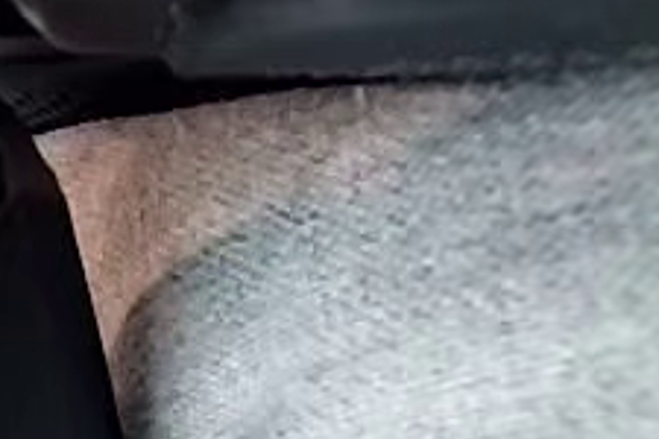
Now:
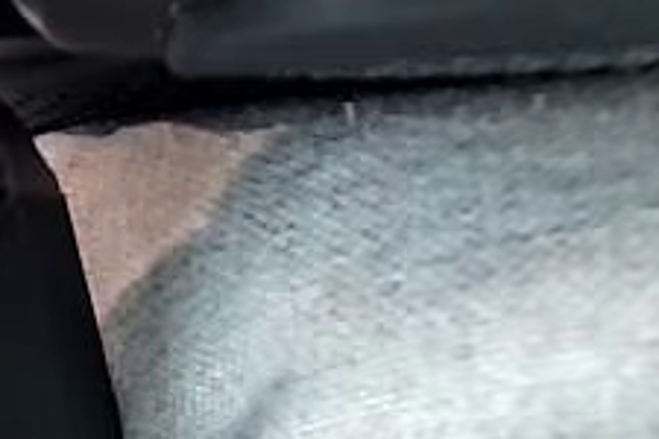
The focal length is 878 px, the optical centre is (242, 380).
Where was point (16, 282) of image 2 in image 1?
on the gripper
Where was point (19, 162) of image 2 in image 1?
on the gripper
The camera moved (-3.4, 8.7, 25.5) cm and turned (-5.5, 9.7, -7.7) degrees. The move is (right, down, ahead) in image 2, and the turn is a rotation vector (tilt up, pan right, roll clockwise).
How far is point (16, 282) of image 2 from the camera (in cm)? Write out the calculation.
Same point in image 1: it moves with the camera, so can't triangulate
Depth by eye ≈ 6.1 cm
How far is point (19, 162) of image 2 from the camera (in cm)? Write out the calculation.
Same point in image 1: it moves with the camera, so can't triangulate
Depth by eye ≈ 6.1 cm
